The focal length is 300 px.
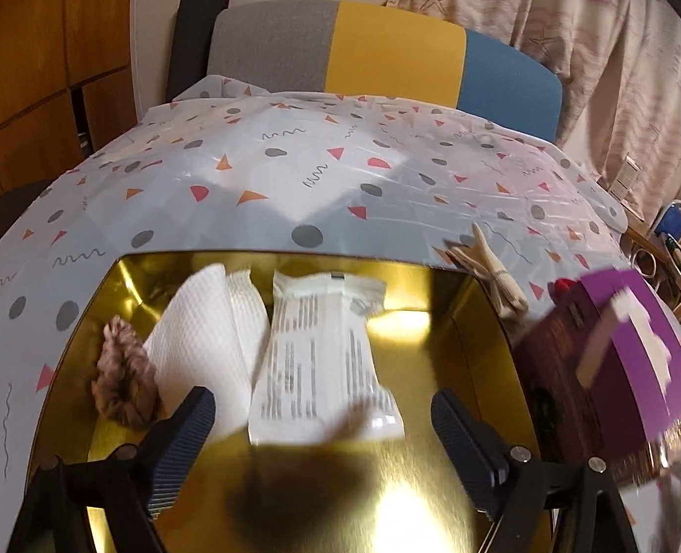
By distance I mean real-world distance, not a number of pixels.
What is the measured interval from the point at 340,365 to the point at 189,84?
1076 mm

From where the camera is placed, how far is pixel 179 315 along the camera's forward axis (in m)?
0.172

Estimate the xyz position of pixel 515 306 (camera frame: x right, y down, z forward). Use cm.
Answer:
(16.6, 2.4, 25.1)

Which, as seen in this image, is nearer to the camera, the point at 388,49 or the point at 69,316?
the point at 69,316

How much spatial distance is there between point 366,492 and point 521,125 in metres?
1.021

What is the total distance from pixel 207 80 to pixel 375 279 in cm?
91.3

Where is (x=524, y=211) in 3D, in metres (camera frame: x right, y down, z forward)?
(0.330, -0.122, 0.463)

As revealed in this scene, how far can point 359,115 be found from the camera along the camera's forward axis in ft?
2.165

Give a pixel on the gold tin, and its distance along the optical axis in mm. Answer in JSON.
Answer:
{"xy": [422, 526], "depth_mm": 131}

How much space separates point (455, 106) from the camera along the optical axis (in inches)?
29.53

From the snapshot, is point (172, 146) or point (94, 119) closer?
point (172, 146)

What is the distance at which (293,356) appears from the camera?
17.0 cm

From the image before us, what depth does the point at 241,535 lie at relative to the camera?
0.378 feet

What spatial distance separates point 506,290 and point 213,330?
0.820ft

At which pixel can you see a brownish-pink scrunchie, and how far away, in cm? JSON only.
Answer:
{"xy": [124, 380], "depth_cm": 15.9}

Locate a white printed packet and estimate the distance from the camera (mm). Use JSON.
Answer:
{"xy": [320, 349], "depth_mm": 172}

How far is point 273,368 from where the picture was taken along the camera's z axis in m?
0.166

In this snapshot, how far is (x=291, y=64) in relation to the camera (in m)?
0.716

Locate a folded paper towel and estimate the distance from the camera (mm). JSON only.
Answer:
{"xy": [206, 335], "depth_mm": 163}

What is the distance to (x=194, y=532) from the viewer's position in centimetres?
10.9

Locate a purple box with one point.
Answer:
(620,355)
